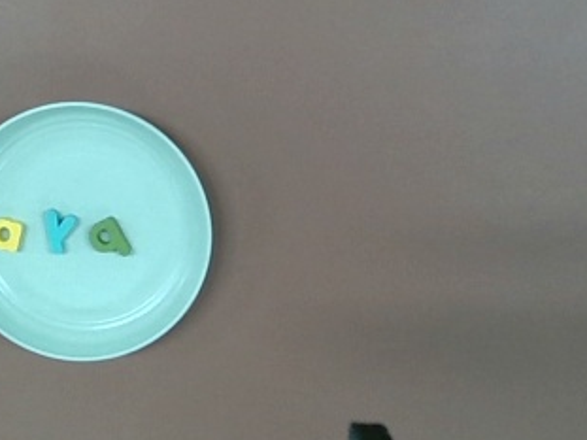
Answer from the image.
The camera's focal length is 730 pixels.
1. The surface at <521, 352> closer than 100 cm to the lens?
Yep.
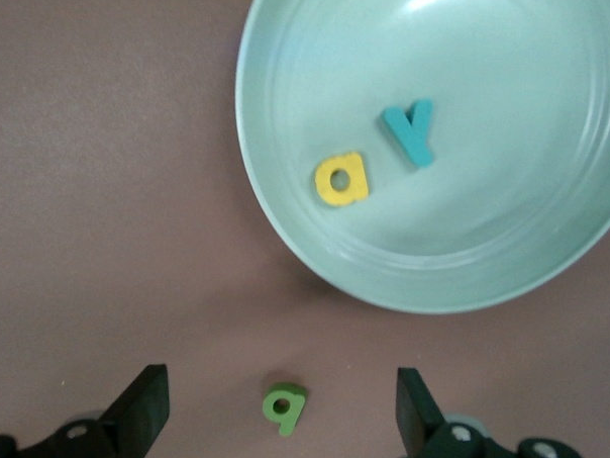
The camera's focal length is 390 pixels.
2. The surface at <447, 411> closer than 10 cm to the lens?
Nope.
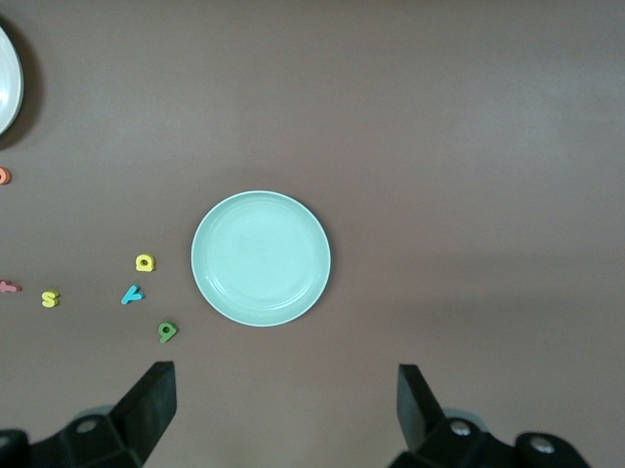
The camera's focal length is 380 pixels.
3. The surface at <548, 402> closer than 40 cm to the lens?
Nope.
